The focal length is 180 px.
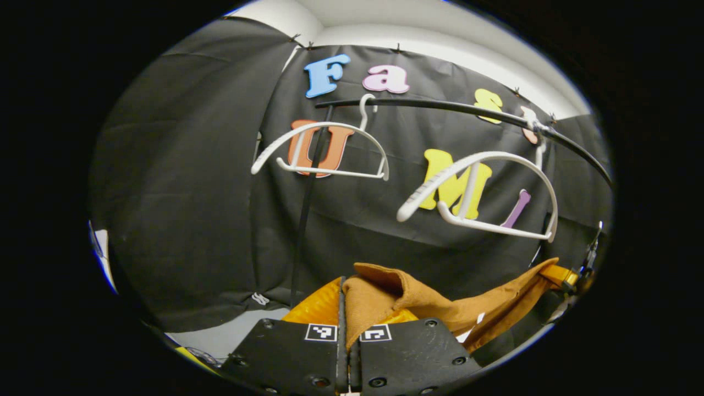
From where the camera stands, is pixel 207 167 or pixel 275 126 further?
pixel 275 126

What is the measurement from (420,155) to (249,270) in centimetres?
110.9

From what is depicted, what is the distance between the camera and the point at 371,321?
0.069 metres

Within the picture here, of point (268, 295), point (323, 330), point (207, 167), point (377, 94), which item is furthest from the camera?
point (268, 295)

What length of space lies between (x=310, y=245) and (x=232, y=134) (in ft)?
2.286

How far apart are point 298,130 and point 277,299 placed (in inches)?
44.35

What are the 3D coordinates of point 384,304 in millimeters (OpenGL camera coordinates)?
(20, -72, -89)

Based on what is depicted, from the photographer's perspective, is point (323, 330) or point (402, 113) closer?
point (323, 330)

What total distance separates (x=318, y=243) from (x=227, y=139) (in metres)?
0.692

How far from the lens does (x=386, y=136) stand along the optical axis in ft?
2.246

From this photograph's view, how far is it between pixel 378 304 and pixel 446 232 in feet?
2.356

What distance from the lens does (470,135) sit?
0.589 meters

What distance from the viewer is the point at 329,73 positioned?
25.61 inches

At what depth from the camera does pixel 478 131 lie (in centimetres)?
57.1

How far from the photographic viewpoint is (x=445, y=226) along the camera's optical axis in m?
0.676

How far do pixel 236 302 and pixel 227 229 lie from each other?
1.836ft

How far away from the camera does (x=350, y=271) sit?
0.802 m

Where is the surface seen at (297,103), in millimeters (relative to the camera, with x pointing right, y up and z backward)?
(-262, 542, -707)

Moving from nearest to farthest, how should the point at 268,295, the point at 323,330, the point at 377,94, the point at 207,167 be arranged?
1. the point at 323,330
2. the point at 207,167
3. the point at 377,94
4. the point at 268,295

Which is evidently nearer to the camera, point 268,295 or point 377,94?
point 377,94

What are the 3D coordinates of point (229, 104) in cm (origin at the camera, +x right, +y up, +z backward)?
(-52.8, 47.6, -51.0)

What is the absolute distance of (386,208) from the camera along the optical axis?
71.7 cm

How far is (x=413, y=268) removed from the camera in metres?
0.742
